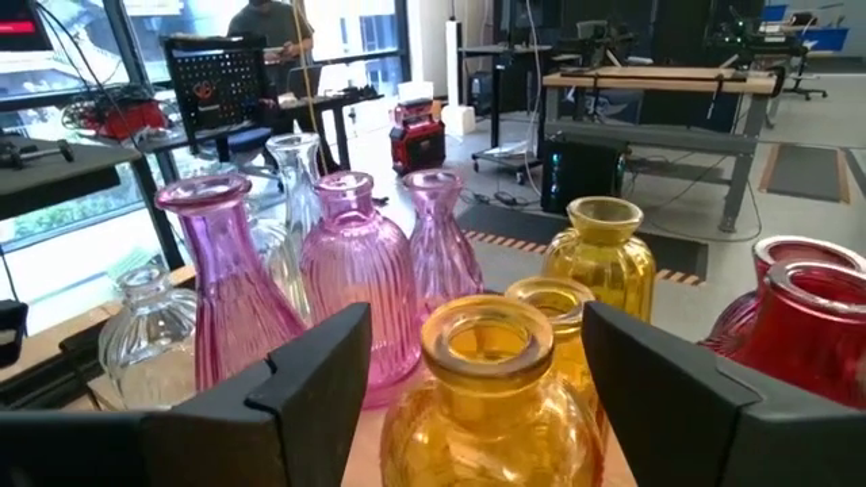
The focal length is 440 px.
Q: What move in the plane perpendicular to the gripper's axis makes the tool tip face the red vase located at (804, 346) head-on? No need to be exact.
A: Right by 9 cm / down by 1 cm
Q: Give me the in-plane correction for aiming the gripper at the tall pink-purple vase located at (248, 322). No need to be exact.
A: Left by 9 cm / down by 4 cm
Q: How far is the amber vase located at (597, 256) displaced sideways from the gripper fingers? No need to be exact.
A: Right by 6 cm
Q: I need to line up with the ribbed pink vase located at (356, 257). How far sideways? No need to be exact.
A: Left by 6 cm
Q: Would the gripper still be short of the ribbed pink vase located at (356, 257) after advancing 6 cm in the direction it points?
A: Yes
